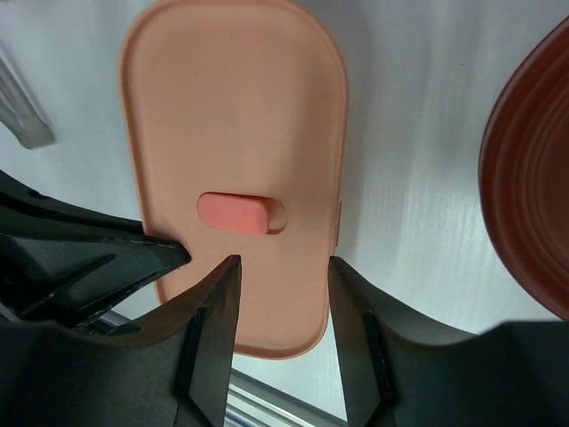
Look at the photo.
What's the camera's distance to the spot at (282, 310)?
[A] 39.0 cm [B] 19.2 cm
[B] 19.2 cm
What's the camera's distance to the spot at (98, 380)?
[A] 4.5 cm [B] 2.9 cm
[A] 4.5 cm
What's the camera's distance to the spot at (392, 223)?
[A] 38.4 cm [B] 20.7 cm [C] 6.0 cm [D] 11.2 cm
[B] 20.7 cm
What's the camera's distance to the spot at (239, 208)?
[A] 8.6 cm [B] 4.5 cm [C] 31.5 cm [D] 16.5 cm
[D] 16.5 cm
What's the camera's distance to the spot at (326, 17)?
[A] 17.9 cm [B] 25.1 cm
[A] 17.9 cm
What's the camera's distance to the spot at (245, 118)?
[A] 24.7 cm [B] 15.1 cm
[B] 15.1 cm
